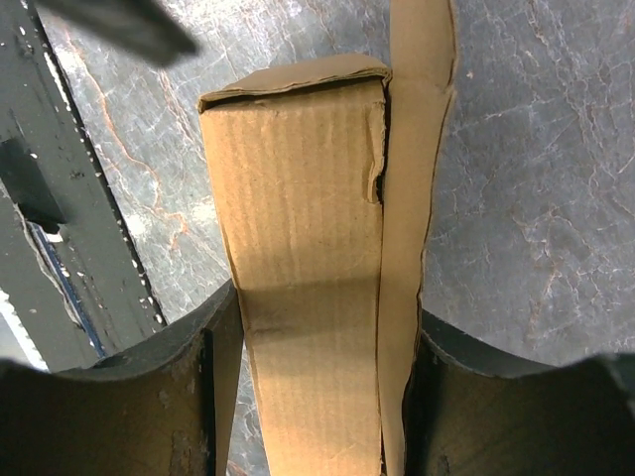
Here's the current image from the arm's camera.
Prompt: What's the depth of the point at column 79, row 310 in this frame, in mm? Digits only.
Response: 281

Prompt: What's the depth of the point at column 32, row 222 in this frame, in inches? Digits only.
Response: 9.5

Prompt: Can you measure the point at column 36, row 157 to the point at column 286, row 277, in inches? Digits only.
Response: 8.5

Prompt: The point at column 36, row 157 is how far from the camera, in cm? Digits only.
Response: 24.2

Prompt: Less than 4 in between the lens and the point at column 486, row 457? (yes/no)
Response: yes

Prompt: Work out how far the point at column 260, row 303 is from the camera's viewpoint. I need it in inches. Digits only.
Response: 4.9

